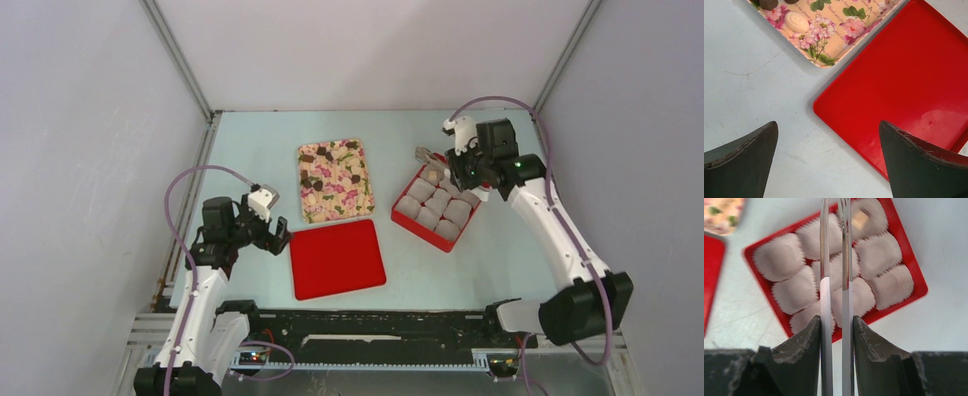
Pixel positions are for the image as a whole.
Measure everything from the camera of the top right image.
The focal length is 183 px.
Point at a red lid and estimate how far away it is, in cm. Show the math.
Position in the image: (921, 76)
Edge pixels: (864, 48), (965, 142)
Apparent size = √((965 − 864)² + (142 − 48)²) = 138 px
Physical size ≈ 20.5 cm
Depth = focal length × physical size / apparent size = 183 × 20.5 / 138 = 27.2 cm
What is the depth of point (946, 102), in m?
0.28
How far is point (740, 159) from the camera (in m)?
0.09
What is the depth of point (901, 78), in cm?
27.7
